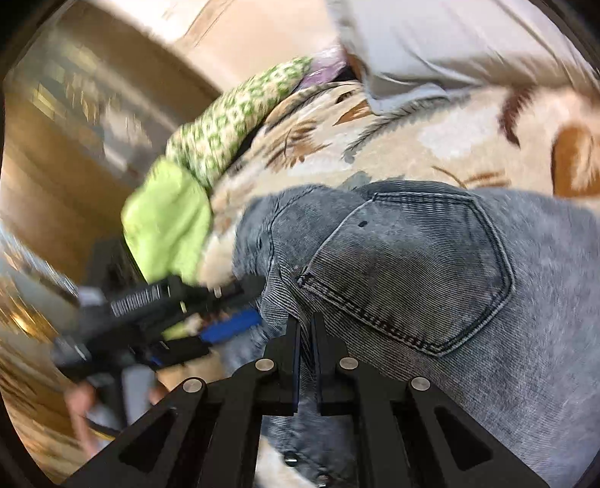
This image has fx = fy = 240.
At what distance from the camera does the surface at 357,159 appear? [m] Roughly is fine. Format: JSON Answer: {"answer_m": 0.31}
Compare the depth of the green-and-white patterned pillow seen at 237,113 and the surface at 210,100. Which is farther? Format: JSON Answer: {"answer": "surface at 210,100"}
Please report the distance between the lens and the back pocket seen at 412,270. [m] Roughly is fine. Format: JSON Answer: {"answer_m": 0.12}
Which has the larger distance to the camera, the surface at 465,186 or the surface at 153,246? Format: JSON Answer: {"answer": "surface at 153,246"}
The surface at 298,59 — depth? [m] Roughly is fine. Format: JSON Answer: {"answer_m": 0.53}
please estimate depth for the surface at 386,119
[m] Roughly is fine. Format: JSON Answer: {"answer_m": 0.31}
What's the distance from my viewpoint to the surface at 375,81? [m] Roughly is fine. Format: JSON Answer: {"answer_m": 0.31}
